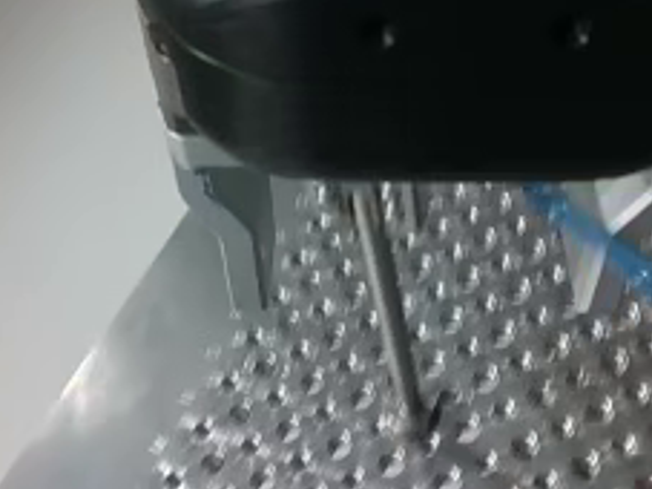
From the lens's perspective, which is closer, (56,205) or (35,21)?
(56,205)

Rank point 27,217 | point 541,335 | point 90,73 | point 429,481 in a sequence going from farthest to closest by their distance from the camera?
point 90,73 > point 27,217 > point 541,335 > point 429,481

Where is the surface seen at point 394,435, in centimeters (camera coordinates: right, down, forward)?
(2.4, 6.6, 30.2)

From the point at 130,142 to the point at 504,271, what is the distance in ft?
4.125

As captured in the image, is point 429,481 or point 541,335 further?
point 541,335

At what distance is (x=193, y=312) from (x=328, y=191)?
0.079 metres

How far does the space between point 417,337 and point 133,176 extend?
3.914ft

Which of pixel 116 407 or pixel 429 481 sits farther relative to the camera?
pixel 116 407

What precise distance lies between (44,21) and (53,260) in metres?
0.658

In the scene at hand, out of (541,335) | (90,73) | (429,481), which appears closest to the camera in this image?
(429,481)

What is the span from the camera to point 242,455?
0.309m

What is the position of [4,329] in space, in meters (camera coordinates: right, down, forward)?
(-0.470, 0.124, 1.299)

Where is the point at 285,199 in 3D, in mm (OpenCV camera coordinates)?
(-18, -20, 383)

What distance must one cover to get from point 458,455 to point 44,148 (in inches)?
54.27

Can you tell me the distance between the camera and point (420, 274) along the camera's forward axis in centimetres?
34.1

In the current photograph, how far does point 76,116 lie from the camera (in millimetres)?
1579

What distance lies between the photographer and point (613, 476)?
27.7cm

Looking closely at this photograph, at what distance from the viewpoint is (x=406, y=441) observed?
29.9 cm

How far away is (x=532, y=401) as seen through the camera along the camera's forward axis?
299mm

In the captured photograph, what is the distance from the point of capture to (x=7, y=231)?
4.674ft

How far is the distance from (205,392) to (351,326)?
60 millimetres

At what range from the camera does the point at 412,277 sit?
0.342 m

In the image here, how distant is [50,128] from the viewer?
1.572 m
